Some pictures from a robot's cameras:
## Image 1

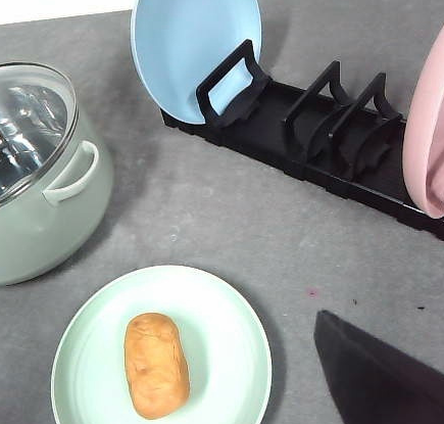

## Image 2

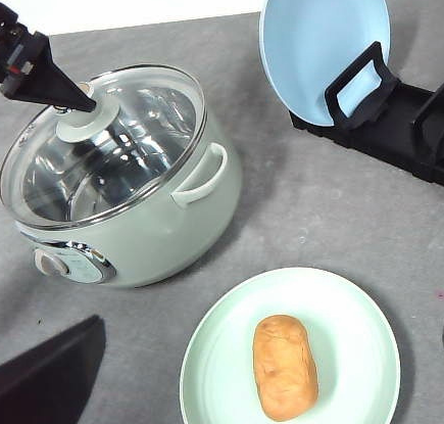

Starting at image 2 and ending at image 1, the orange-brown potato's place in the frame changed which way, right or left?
left
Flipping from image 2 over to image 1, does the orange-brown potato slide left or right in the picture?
left
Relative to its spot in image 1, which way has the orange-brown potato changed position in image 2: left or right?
right
